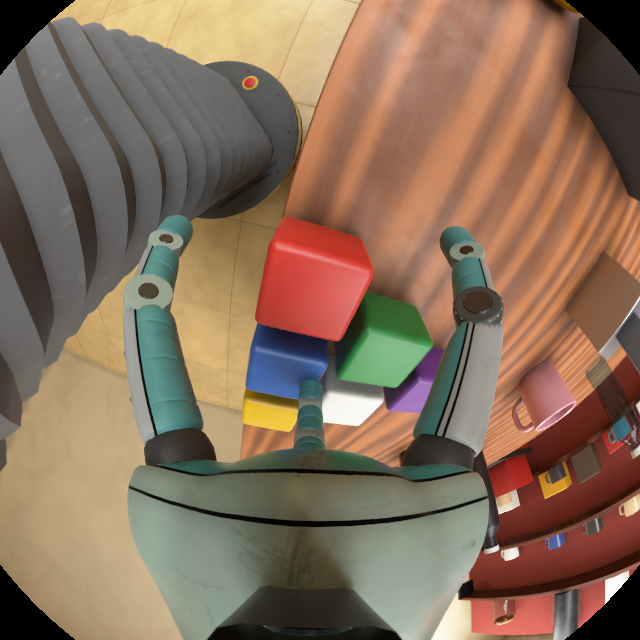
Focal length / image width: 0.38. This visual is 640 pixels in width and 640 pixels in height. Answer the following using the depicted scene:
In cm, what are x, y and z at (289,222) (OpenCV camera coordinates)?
(-1.9, -6.1, 14.2)

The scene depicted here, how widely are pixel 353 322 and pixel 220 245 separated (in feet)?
3.438

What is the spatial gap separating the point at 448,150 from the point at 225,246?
1.087m

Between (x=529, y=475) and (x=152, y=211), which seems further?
(x=529, y=475)

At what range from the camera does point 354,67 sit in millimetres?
86

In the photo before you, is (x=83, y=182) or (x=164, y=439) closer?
(x=164, y=439)

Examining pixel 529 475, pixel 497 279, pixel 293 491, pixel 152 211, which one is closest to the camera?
pixel 293 491

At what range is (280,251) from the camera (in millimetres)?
119

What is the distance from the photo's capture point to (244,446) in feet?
1.436

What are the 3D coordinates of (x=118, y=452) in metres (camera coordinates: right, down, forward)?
(-1.659, 1.091, 1.293)

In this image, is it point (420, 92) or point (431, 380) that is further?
point (431, 380)

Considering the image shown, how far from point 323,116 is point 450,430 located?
163 millimetres

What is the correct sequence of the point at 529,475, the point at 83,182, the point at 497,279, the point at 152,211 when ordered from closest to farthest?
the point at 83,182
the point at 152,211
the point at 497,279
the point at 529,475

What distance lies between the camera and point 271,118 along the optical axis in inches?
20.25

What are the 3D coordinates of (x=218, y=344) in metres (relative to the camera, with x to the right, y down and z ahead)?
(-0.655, 0.158, 1.469)

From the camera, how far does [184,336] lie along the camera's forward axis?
142.8 centimetres

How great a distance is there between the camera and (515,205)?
0.135 m

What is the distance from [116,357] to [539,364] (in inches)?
101.53

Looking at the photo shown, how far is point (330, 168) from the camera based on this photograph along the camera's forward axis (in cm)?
13.3

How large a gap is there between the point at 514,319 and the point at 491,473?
1.573 meters

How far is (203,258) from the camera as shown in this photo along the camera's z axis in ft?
3.528

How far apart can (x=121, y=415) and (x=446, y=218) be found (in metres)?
2.487

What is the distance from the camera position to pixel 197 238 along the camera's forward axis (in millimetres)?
1004
